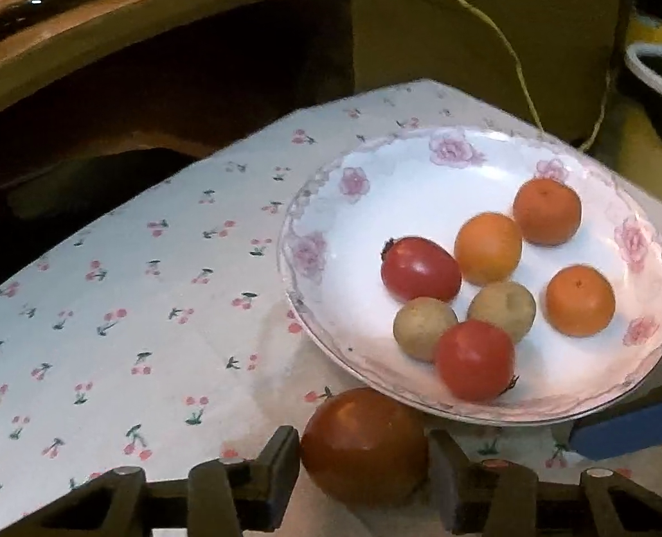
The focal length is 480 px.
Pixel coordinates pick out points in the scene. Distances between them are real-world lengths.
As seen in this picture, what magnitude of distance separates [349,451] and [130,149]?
0.847ft

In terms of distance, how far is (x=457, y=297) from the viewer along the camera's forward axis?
0.690ft

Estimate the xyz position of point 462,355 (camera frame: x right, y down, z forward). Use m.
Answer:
(0.045, 0.029, 0.157)

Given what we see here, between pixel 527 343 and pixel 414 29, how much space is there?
0.925ft

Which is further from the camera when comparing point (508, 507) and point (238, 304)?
point (238, 304)

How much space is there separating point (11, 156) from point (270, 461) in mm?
303

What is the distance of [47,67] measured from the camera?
20.4 cm

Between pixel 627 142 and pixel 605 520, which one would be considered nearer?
pixel 605 520

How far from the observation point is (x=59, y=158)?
0.935 ft

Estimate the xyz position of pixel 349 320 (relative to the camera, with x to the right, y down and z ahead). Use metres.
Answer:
(0.008, 0.021, 0.196)

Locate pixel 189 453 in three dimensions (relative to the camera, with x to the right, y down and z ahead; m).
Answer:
(-0.058, 0.072, 0.176)

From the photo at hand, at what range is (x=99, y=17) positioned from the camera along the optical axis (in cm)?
21.0

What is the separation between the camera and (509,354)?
0.16 metres

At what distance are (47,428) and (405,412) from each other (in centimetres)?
16.4

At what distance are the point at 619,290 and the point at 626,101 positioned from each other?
0.48 meters

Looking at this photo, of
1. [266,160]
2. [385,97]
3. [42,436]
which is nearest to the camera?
[42,436]

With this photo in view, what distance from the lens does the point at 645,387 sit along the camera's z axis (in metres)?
0.17

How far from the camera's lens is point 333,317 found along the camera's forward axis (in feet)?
0.63

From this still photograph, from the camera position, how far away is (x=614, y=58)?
540 millimetres

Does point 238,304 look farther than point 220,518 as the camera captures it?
Yes

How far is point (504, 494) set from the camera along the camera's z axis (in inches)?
3.29

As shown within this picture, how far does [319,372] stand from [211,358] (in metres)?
0.05

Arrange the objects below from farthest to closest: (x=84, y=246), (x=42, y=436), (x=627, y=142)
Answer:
(x=627, y=142)
(x=84, y=246)
(x=42, y=436)
